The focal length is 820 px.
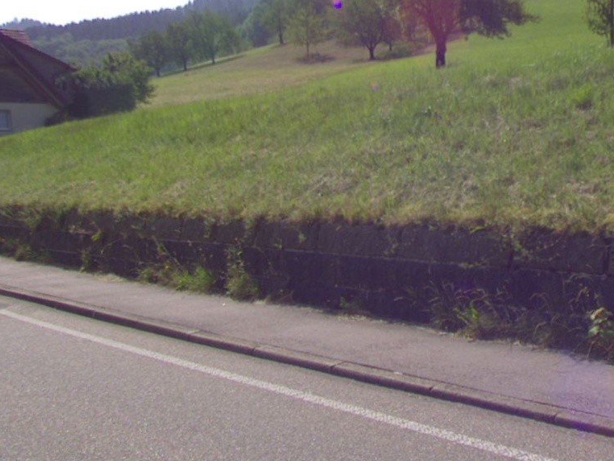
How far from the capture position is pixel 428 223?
7.66 meters

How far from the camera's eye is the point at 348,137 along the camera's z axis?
10637mm

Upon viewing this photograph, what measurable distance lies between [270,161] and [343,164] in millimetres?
1668

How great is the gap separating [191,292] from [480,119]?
3994mm

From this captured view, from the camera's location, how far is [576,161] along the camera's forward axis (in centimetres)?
733

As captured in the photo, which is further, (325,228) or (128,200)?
(128,200)

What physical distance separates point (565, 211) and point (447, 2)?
43.9m

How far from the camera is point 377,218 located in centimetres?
821

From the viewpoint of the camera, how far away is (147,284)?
11.2 m

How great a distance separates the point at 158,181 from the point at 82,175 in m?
3.08

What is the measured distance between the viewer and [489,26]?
4741 cm

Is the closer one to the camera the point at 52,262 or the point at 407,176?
the point at 407,176

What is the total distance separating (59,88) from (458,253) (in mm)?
55402

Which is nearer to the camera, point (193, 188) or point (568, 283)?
point (568, 283)

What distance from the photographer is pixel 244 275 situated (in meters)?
9.61

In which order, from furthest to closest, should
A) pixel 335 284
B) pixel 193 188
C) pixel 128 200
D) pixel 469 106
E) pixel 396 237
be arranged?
pixel 128 200, pixel 193 188, pixel 469 106, pixel 335 284, pixel 396 237

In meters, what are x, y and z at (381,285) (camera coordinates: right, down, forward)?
(0.74, 0.52, 7.99)

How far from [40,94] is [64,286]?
162ft

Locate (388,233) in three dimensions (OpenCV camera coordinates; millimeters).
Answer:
(810, 29, 8068)

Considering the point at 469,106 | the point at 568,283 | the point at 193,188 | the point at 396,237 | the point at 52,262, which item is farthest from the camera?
the point at 52,262

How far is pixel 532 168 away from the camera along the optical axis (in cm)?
754

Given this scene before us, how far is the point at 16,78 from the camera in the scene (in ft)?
185

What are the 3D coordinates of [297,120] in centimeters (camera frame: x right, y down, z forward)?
(-11, -160, 1238)
